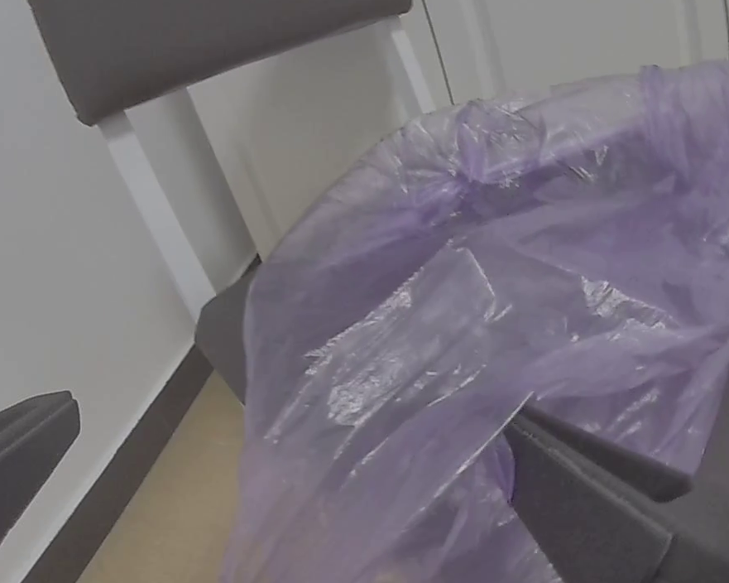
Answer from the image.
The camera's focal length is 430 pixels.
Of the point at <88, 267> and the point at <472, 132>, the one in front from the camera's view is the point at <472, 132>.
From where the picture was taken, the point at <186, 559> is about 597 millimeters away.
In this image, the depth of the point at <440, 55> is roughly 518 millimeters.
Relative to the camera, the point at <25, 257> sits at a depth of 533 millimeters.
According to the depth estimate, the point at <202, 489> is 704 millimeters from the camera.
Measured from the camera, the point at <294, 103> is 590 millimeters away.
